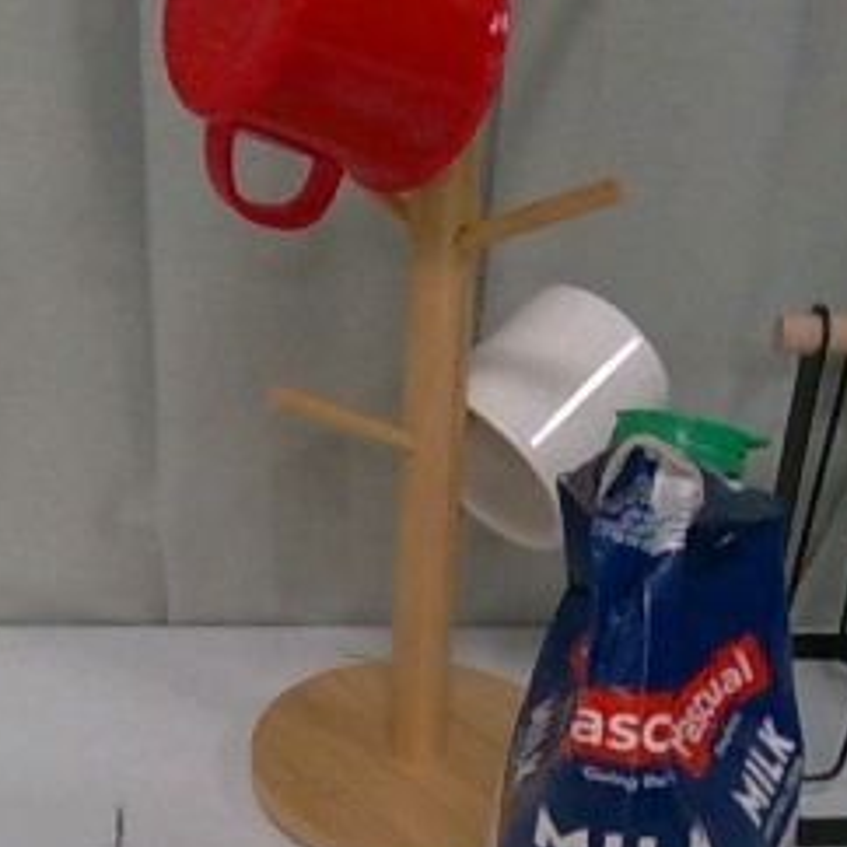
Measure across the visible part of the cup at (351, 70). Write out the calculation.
Physical size ≈ 9.1 cm
Edges: (166, 4), (482, 118)
Size in the image = √((482 − 166)² + (118 − 4)²) = 336 px
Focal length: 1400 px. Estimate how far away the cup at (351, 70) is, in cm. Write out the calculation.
Distance = focal length × physical size / size in the image = 1400 × 9.1 / 336 = 37.9 cm
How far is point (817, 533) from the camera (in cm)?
57.4
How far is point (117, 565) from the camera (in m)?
0.603
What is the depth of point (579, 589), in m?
0.314
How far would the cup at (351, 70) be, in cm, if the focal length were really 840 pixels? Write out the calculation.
Distance = focal length × physical size / size in the image = 840 × 9.1 / 336 = 22.8 cm
